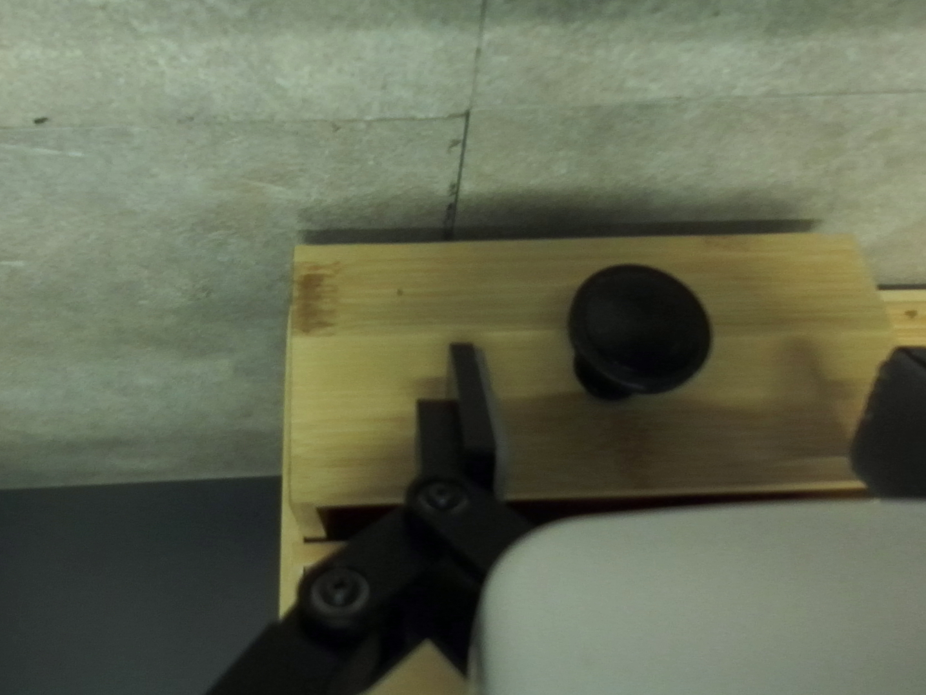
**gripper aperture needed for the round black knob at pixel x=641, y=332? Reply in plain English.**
The breadth of the round black knob at pixel x=641, y=332 is about 3 centimeters.

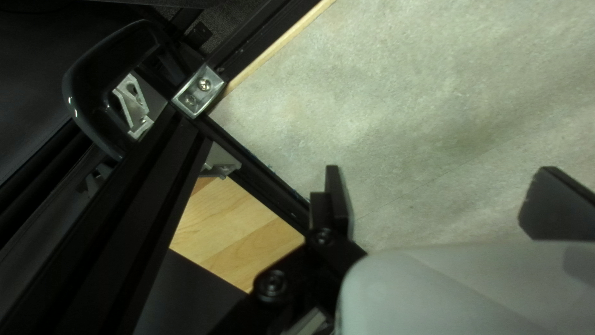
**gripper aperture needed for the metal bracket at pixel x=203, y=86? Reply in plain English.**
The breadth of the metal bracket at pixel x=203, y=86 is about 2 centimeters.

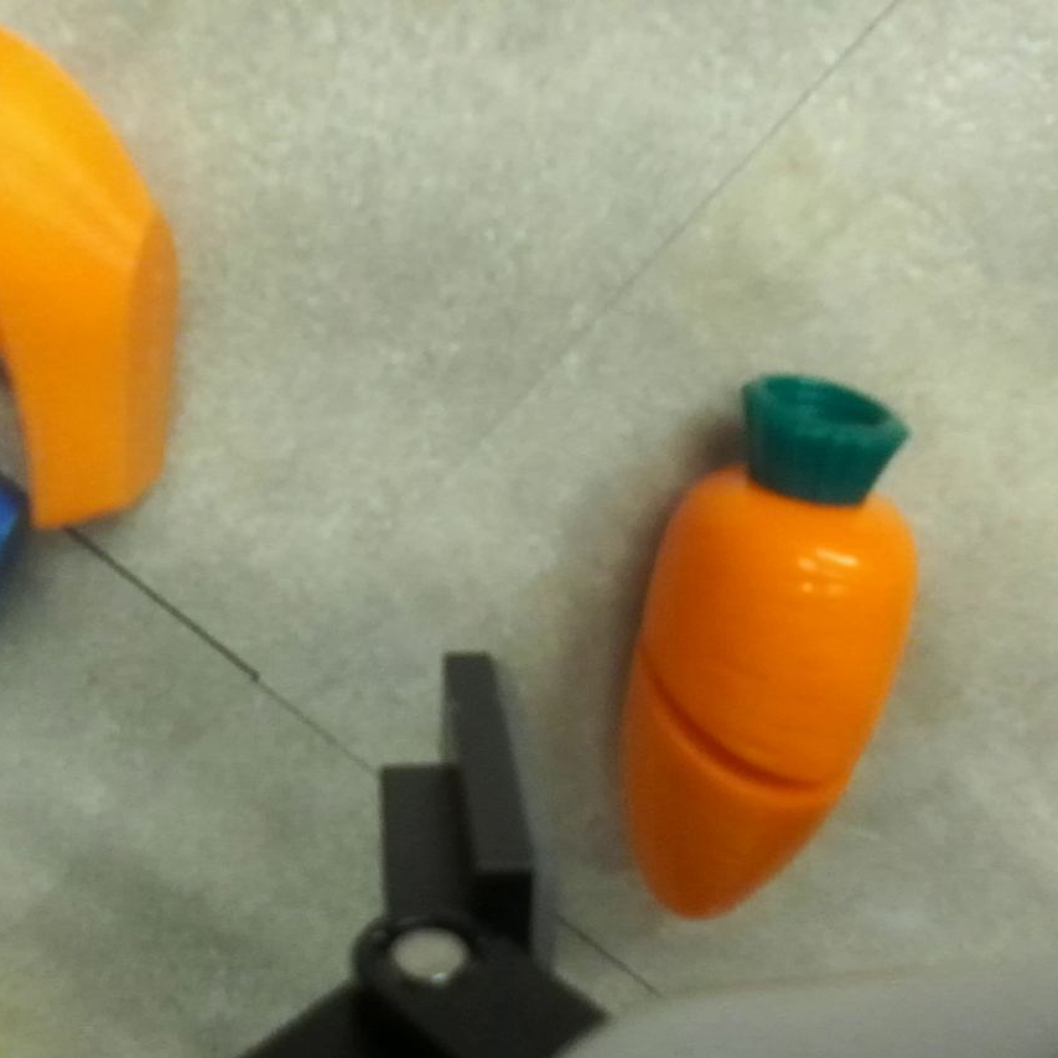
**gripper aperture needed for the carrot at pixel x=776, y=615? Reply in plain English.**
The breadth of the carrot at pixel x=776, y=615 is about 3 centimeters.

